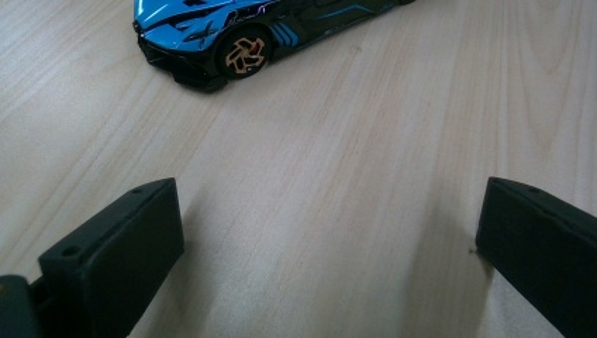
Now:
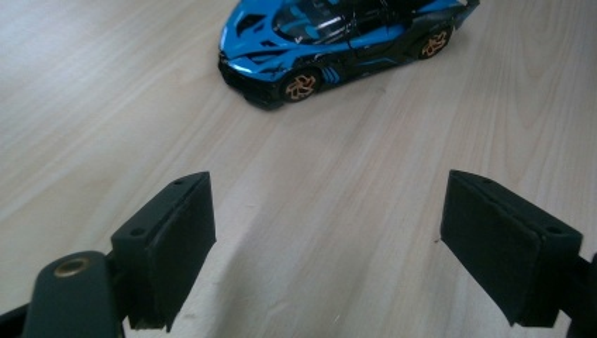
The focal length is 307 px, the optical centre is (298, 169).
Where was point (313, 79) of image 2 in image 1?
[261, 43]
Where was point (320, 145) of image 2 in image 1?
[280, 130]
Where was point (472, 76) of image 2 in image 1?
[470, 17]
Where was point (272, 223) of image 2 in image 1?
[220, 247]
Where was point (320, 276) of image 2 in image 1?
[293, 317]
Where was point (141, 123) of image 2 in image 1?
[37, 131]
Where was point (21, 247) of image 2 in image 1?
out of view
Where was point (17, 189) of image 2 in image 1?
out of view
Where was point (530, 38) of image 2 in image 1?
out of view
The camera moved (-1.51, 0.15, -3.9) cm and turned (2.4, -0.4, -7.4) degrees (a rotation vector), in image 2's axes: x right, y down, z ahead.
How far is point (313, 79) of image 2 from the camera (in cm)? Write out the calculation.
In image 1: (261, 43)
Lens distortion: small
With the camera's turn undone = (261, 43) rotated by (-2.4, 0.4, 7.4) degrees = (279, 54)
Parallax in x = 279 - 313 = -34 px
Pixels from centre = 279 - 298 = -19 px
Depth = (focal length * move right - pixels from centre * move ahead) / parallax = (307 * (-1.51) - (-19) * (-3.9)) / (-34) = (-463.57 - 74.1) / (-34) = -537.67 / (-34) = 15.8 cm
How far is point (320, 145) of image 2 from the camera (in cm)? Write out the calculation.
In image 1: (280, 130)
Lens distortion: small
With the camera's turn undone = (280, 130) rotated by (-2.4, 0.4, 7.4) degrees = (287, 141)
Parallax in x = 287 - 320 = -33 px
Pixels from centre = 287 - 298 = -11 px
Depth = (focal length * move right - pixels from centre * move ahead) / parallax = (307 * (-1.51) - (-11) * (-3.9)) / (-33) = (-463.57 - 42.9) / (-33) = -506.47 / (-33) = 15.3 cm
